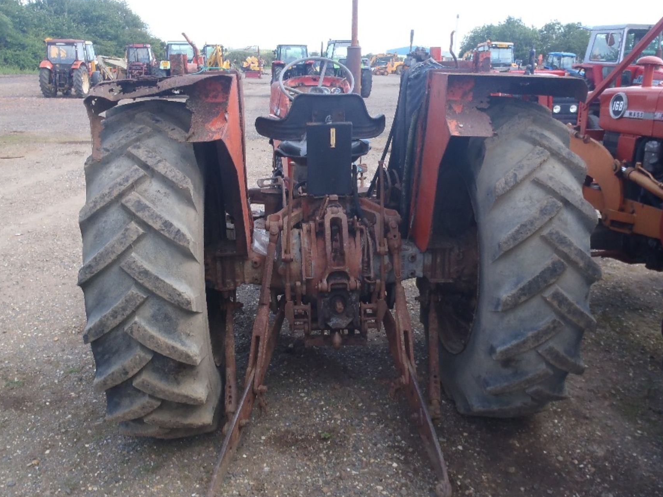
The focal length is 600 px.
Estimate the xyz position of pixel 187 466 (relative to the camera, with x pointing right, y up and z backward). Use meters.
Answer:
(-0.64, -0.97, -2.66)

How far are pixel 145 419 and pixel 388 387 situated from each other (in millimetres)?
1389

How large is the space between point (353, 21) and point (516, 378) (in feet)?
8.43

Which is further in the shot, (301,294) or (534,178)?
(301,294)

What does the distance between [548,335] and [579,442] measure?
2.76 ft

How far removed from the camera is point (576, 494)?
2522 mm

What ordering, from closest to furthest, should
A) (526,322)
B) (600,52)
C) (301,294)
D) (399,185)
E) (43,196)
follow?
1. (526,322)
2. (301,294)
3. (399,185)
4. (43,196)
5. (600,52)

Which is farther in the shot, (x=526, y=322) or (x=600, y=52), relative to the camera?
(x=600, y=52)

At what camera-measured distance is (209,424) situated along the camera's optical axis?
8.39 ft

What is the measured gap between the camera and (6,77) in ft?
122

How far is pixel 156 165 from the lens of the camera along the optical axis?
2.39 metres

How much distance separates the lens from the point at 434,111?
8.87ft

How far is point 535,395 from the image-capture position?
250cm

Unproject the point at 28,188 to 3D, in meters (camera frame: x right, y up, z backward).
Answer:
(-4.37, 0.87, -8.67)

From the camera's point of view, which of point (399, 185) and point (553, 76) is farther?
point (399, 185)

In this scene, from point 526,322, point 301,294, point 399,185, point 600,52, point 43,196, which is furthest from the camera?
point 600,52

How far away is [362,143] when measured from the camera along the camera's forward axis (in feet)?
11.3

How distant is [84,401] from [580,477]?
8.27ft

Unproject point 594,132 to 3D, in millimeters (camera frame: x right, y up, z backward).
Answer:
(2246, 989, -5053)

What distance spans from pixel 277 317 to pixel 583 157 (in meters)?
2.66

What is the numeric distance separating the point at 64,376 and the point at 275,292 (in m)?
1.40

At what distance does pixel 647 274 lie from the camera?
521 centimetres

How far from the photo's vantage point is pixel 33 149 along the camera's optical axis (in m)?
12.1
